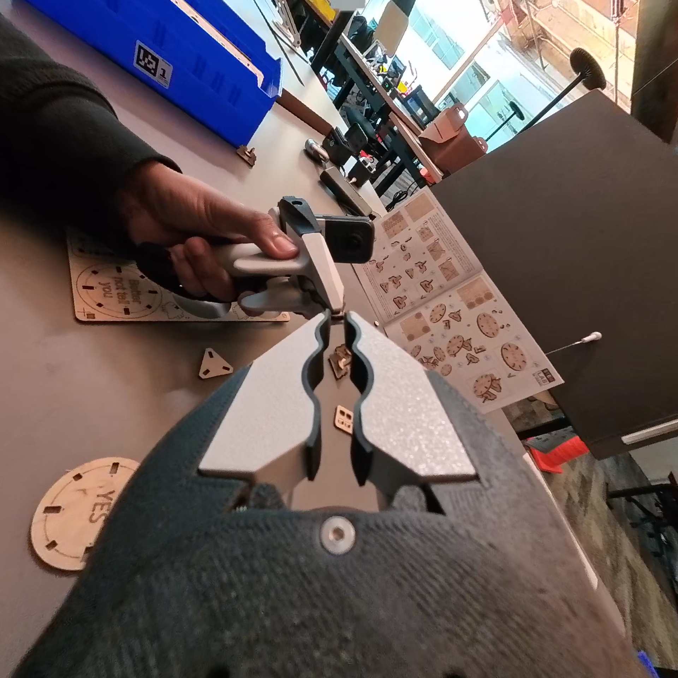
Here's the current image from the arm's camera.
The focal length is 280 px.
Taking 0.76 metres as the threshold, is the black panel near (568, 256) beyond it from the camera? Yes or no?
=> No.
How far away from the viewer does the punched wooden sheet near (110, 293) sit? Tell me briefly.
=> Estimated at 0.216 metres.
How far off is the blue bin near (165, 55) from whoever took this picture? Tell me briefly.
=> 0.356 metres.
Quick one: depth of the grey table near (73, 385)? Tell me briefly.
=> I'd say 0.177 metres.
